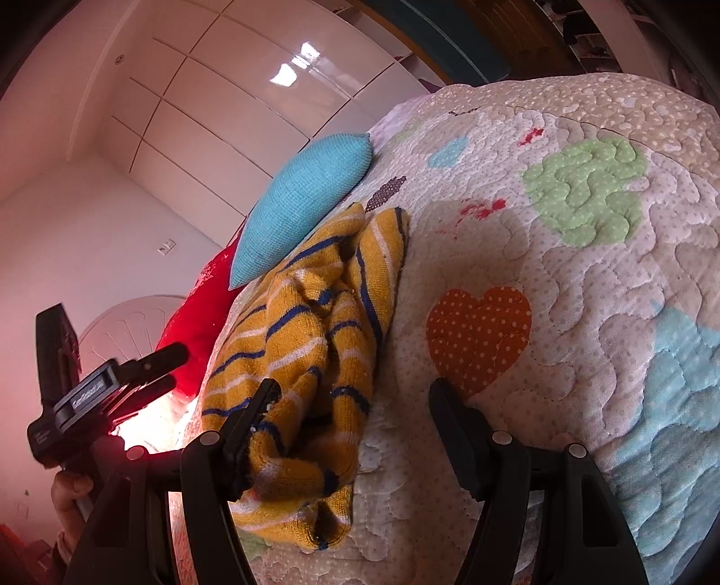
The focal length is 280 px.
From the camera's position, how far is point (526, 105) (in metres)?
0.16

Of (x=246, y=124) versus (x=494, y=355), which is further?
(x=246, y=124)

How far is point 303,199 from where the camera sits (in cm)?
48.0

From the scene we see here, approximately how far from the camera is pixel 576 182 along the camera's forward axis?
0.10m

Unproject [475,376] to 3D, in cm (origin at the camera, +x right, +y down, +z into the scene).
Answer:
(4.9, 2.7, 10.3)

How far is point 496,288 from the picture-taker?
116 mm

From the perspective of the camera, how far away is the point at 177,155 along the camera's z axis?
1696 millimetres

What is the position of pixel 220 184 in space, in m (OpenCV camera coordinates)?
(-1.115, -1.035, 1.914)

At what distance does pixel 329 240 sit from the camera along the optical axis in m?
0.21

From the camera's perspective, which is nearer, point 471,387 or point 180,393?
point 471,387

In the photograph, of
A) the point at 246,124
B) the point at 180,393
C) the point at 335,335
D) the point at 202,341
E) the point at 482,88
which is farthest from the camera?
the point at 246,124

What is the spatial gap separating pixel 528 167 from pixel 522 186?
0.067 feet

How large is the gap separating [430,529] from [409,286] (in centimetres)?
13.9

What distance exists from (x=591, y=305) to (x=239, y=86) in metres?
2.26

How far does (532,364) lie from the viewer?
85mm

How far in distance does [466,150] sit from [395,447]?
0.24 m

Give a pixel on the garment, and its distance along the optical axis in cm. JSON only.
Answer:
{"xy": [315, 323], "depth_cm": 14.1}

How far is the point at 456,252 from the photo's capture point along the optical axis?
15.3 cm
